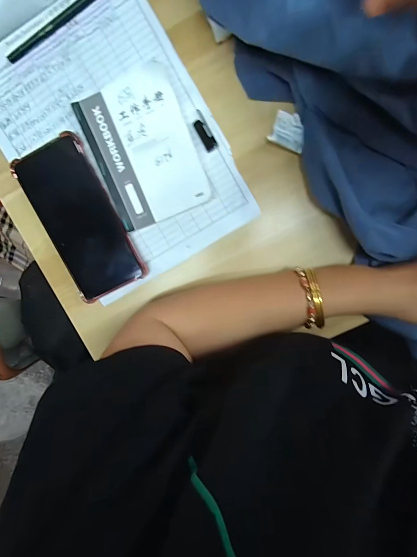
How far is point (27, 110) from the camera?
11.41 inches

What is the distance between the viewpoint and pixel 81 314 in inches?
12.85

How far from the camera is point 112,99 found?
27.4cm

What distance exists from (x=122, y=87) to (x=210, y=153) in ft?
0.346

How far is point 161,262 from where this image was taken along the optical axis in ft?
1.003

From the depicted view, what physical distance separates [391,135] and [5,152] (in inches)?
15.39

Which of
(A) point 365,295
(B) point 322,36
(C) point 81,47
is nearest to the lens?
(B) point 322,36

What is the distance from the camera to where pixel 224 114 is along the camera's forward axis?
291 millimetres

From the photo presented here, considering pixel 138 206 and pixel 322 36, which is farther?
pixel 138 206

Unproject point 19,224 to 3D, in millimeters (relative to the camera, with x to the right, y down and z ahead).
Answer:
(-212, -61, 309)

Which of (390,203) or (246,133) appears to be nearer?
(390,203)

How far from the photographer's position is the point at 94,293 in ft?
0.973

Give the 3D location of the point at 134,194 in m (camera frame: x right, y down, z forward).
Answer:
(-0.078, -0.089, 0.289)

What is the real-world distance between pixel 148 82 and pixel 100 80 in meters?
0.056

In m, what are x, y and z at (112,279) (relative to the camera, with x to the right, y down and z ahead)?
(-0.104, 0.000, 0.296)

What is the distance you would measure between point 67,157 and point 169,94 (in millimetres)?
122

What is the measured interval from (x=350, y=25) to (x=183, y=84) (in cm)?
15.4

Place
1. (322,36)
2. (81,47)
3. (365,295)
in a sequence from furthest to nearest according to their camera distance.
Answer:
1. (81,47)
2. (365,295)
3. (322,36)

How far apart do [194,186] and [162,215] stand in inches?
1.79

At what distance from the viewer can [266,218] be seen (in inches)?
12.41

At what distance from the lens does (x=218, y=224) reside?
0.999ft

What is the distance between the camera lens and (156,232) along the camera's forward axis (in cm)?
30.5
